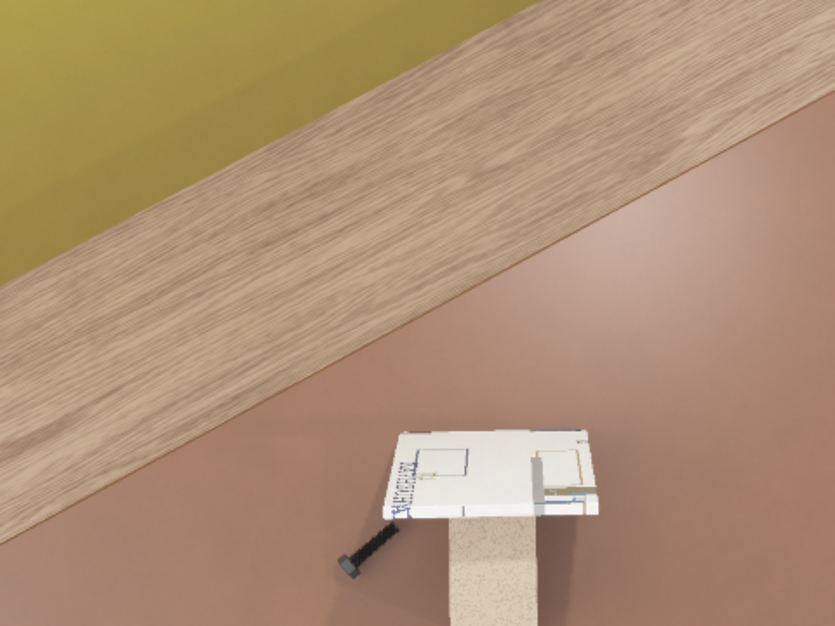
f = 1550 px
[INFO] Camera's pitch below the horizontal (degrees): 81
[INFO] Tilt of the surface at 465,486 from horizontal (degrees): 69
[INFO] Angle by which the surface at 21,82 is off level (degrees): 90
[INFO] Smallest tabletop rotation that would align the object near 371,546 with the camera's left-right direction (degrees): 41
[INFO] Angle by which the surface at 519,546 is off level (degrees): 0
